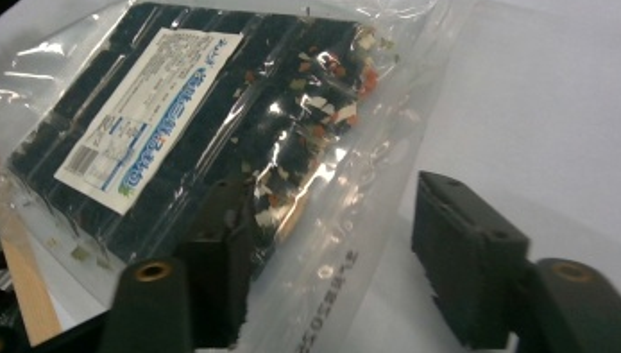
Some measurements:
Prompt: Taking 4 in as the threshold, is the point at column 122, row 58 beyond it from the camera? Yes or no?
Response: yes

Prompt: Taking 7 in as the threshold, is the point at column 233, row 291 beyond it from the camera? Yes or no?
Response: no

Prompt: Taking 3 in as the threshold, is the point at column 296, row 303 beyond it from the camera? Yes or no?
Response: yes

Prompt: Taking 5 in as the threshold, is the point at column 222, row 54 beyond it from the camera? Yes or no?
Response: yes

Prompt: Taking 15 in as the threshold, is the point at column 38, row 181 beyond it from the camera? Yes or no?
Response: no

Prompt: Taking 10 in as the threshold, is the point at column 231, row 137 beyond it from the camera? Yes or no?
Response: no

